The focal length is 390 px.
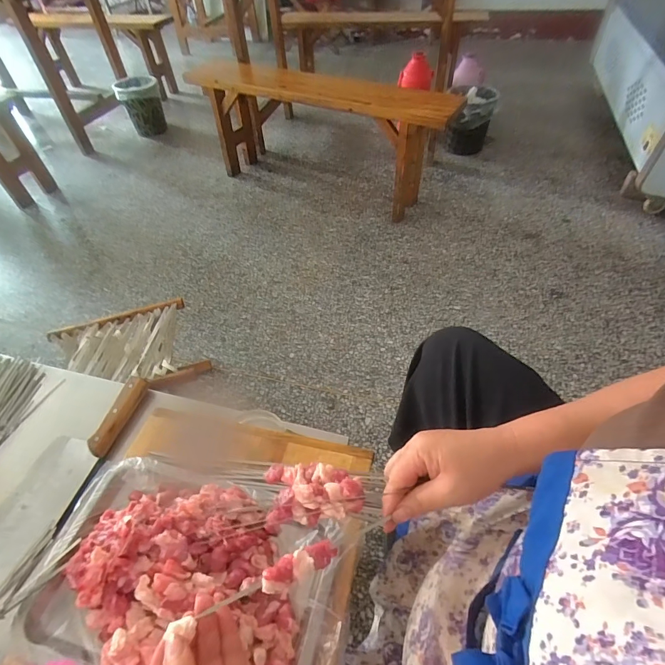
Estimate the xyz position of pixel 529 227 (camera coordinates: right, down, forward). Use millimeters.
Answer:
(806, -429, 1607)

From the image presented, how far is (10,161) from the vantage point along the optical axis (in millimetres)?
1803

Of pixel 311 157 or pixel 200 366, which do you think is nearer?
pixel 200 366

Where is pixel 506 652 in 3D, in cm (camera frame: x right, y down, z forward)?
(8.9, 16.4, 20.1)

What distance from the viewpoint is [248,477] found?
503 millimetres

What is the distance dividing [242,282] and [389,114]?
0.788 meters

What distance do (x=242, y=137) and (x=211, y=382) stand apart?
131.7 centimetres

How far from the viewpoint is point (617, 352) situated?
46.64 inches

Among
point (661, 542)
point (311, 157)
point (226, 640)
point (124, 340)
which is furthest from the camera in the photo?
point (311, 157)

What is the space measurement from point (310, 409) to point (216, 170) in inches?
58.36

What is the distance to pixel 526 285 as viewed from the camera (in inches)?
54.12

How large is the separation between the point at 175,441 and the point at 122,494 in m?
0.086

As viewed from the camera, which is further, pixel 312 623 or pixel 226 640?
pixel 312 623

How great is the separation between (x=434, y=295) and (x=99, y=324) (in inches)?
40.15

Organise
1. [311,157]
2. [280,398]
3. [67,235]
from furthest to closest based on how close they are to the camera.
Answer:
[311,157], [67,235], [280,398]

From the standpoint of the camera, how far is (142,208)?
5.986 feet

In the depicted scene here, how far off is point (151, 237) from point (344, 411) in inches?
46.52

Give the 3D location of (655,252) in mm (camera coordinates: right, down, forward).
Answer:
(1218, -301, 1482)

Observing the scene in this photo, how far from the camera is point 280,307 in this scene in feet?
4.465

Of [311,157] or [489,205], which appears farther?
[311,157]

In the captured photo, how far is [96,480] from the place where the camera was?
1.612ft

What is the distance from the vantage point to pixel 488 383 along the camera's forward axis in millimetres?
561

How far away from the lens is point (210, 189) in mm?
1927
